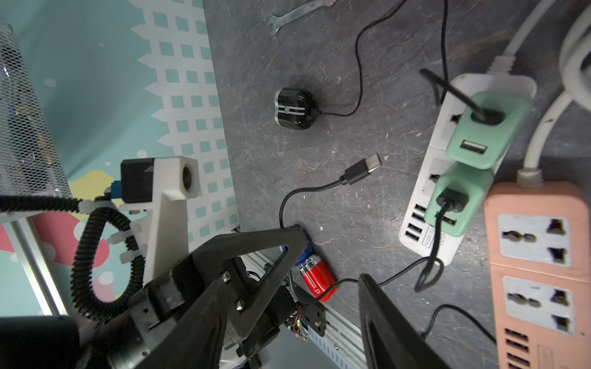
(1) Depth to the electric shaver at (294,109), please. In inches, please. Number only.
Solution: 12
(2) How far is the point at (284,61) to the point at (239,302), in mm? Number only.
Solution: 326
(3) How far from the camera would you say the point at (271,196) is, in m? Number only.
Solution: 0.47
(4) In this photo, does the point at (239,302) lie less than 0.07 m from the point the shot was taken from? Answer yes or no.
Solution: no
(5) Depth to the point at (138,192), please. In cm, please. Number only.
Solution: 15
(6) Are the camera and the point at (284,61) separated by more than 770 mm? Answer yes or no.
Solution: no
